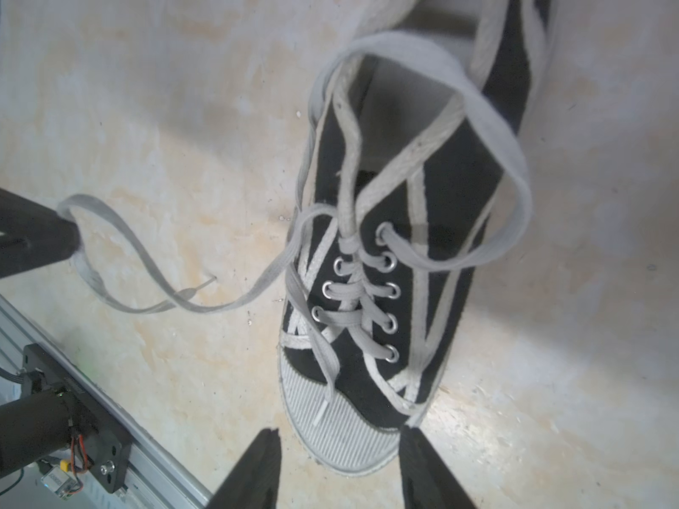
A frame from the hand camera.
Measured from the camera, the surface at (28, 460) is 27.0 cm away.
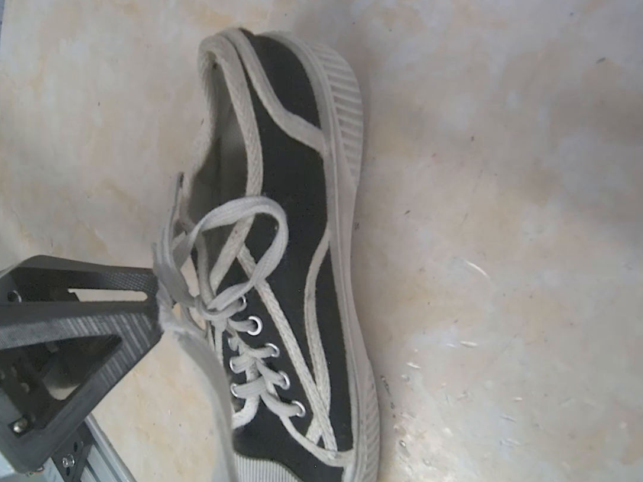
Measured from the camera, the surface at (350, 128) is 19.2 cm away.
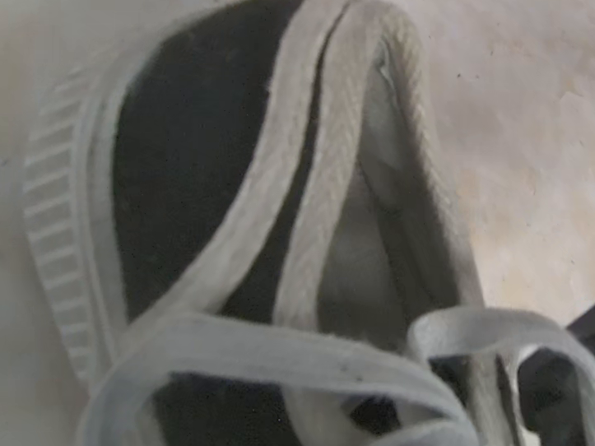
Measured from the camera, the surface at (540, 234) is 23.6 cm away.
